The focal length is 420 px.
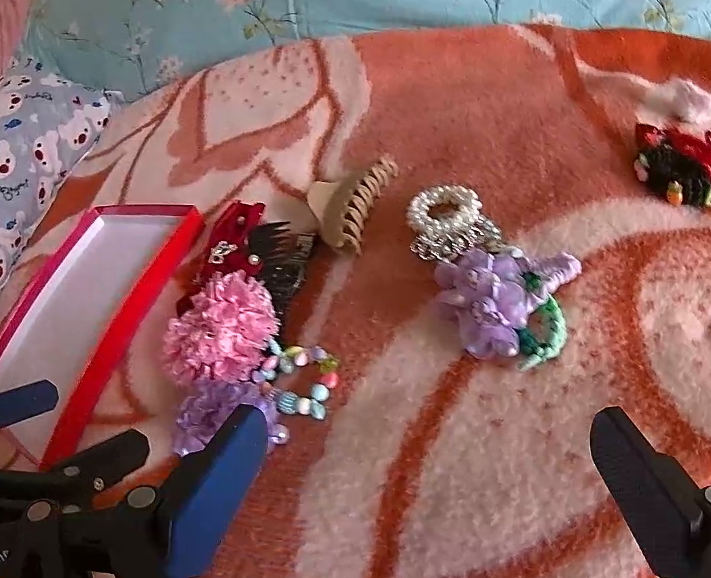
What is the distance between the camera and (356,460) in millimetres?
202

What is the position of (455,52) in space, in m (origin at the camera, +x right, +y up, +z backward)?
(0.113, 0.294, -0.450)

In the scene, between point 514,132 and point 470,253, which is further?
point 514,132

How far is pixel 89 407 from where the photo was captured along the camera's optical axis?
0.962ft

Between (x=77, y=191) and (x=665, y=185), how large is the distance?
78.3 centimetres

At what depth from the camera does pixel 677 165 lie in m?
0.246

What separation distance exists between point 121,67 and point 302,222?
1.810 feet

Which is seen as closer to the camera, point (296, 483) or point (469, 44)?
point (296, 483)

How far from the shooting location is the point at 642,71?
0.371 metres

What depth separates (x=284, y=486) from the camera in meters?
0.203

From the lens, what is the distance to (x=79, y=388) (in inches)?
11.10

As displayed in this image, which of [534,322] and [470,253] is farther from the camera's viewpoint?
[470,253]

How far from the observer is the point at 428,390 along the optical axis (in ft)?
0.723

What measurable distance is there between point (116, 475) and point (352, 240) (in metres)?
0.236

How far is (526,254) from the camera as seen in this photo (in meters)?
0.266

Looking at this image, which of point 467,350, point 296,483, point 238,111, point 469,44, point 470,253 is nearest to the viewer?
point 296,483

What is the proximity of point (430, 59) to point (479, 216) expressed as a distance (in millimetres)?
280

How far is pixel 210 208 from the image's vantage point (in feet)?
1.432

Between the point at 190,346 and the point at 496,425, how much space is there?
0.205 meters

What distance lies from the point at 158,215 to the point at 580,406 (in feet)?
1.439

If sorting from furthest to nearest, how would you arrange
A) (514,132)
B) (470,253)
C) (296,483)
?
1. (514,132)
2. (470,253)
3. (296,483)

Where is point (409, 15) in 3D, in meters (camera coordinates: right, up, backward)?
(0.058, 0.369, -0.478)

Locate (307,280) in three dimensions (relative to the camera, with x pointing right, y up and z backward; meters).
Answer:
(-0.039, 0.007, -0.345)
